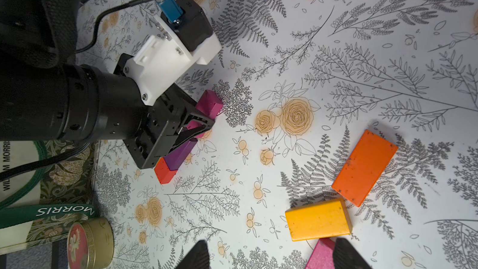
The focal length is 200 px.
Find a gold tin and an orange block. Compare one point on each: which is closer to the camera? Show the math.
Gold tin: pixel (91, 239), depth ≈ 37.5 cm
Orange block: pixel (374, 152), depth ≈ 17.8 cm
Compare the depths: 17.8 < 37.5
Answer: orange block
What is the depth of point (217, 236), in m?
0.28
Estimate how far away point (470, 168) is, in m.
0.16
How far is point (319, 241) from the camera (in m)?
0.20
